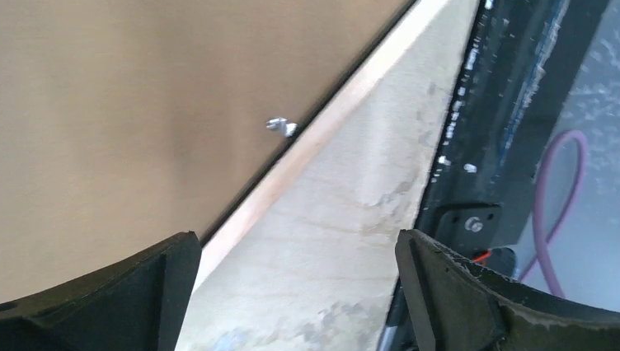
Query: What's the range from the camera to the black rail at pixel (x=508, y=86) (metres)? Round it.
Result: About 0.26 m.
Query: Give the depth of the small metal clip at pixel (x=281, y=126) relative to the camera. Answer in metres. Round it.
Result: About 0.21 m.
Query: Estimate how far from the lens pixel (x=25, y=46) is. Answer in metres. Round it.
Result: About 0.15 m.
Query: What is the distance between the camera and pixel (x=244, y=222) (metres)? Round it.
Result: About 0.23 m.
Query: Which is the more faraway one, pixel (x=228, y=238) or pixel (x=609, y=92)?
Result: Pixel (x=609, y=92).
Query: Which of pixel (x=126, y=245) and pixel (x=536, y=109) is at the front, depth-wise?
Result: Pixel (x=126, y=245).
